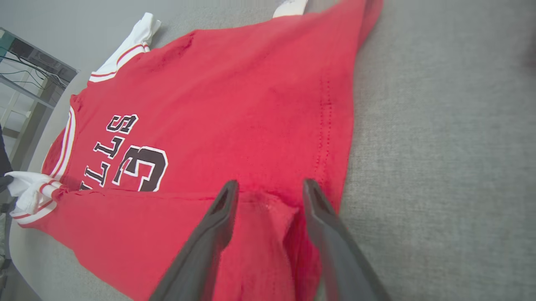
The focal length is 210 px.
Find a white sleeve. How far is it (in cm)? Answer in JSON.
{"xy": [136, 43], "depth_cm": 25.8}
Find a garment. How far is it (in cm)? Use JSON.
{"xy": [222, 108], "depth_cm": 15.8}
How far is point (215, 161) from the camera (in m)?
0.144
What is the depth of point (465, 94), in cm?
9.2
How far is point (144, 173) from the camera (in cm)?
17.8
